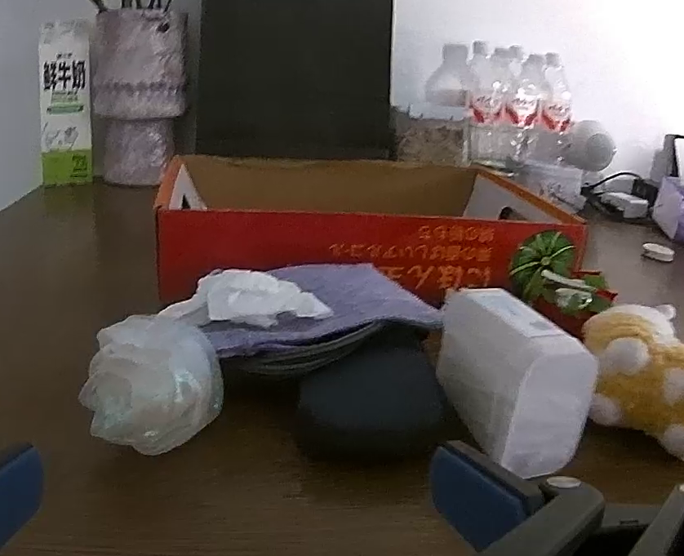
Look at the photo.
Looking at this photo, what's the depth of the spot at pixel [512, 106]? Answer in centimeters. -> 86.6
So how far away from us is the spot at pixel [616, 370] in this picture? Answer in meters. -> 0.300
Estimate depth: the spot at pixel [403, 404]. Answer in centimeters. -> 28.0
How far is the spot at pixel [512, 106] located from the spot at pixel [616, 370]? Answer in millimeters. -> 650
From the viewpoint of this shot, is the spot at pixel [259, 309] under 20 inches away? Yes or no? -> Yes
